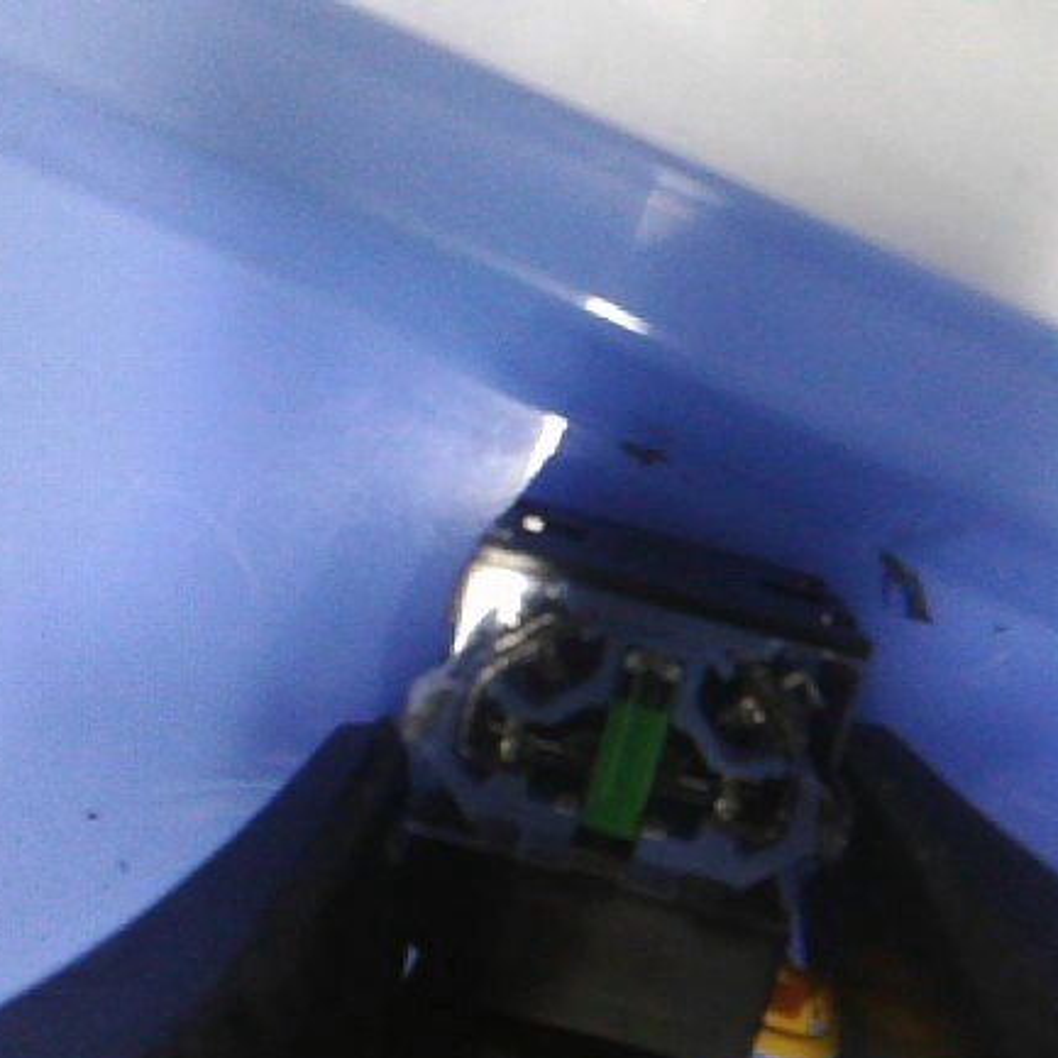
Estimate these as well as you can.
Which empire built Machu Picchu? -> The Inca Empire built Machu Picchu.
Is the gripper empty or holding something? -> Holding something
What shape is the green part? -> A narrow rectangle
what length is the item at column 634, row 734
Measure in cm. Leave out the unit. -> 1.2
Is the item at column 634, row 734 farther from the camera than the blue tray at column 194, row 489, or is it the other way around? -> blue tray
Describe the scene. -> A gripper with dark fingers holds a dark device with a green strip in its middle and some metallic parts. It is against a smooth blue surface with a raised edge, and a pale area lies beyond. A few small dark specks are scattered on the blue.
